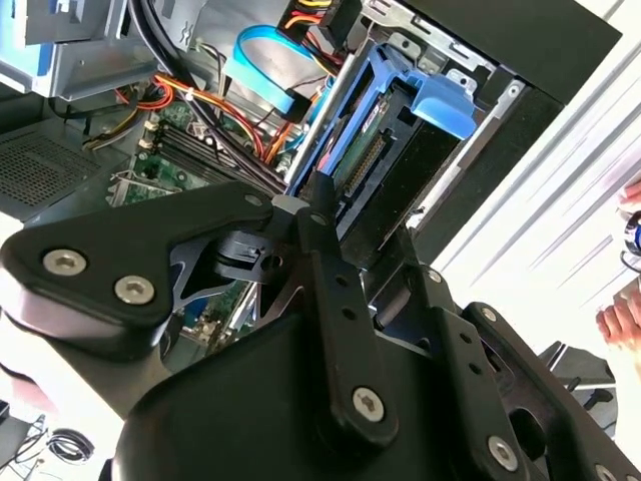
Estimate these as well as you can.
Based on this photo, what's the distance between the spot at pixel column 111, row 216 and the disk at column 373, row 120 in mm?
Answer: 87 millimetres.
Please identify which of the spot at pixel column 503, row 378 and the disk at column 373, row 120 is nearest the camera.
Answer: The spot at pixel column 503, row 378.
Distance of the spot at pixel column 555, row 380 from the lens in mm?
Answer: 98 millimetres.
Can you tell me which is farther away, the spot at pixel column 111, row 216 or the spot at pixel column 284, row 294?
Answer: The spot at pixel column 284, row 294.
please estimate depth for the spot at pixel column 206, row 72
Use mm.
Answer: 368 millimetres.
